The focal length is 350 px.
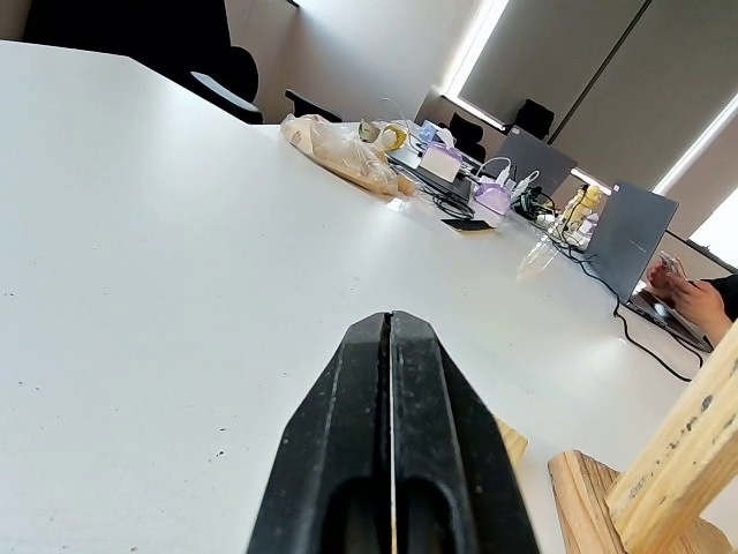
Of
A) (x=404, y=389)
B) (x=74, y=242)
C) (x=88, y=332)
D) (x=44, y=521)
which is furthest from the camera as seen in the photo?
(x=74, y=242)

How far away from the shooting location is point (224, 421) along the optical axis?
16.4 cm

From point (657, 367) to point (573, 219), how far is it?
0.650m

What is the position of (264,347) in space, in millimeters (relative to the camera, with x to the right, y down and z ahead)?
(-70, 29, 211)

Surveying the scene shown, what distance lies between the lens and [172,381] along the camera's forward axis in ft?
0.550

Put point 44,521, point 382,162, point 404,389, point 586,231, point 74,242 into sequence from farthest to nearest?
point 586,231 → point 382,162 → point 74,242 → point 44,521 → point 404,389

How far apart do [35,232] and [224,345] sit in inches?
4.87

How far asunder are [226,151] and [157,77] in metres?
0.212

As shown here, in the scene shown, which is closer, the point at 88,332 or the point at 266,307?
the point at 88,332

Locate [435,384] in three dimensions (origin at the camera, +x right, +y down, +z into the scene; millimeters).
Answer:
(10, 16, 66)

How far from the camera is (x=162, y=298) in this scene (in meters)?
0.204

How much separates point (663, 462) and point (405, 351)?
0.202 meters

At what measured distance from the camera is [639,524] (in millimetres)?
188

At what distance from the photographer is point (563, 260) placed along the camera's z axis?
2.950ft

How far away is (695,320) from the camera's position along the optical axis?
0.873 meters

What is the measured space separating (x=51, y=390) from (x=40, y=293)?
0.194 feet

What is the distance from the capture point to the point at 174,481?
136 mm

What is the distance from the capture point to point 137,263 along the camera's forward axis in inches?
8.46

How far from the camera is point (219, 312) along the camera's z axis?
21.6 centimetres

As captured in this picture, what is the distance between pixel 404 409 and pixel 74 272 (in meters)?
0.214

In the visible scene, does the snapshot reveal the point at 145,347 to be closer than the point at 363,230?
Yes

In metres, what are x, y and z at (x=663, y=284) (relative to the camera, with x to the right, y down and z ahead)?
(0.770, -0.043, 0.957)

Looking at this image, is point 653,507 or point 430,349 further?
point 653,507
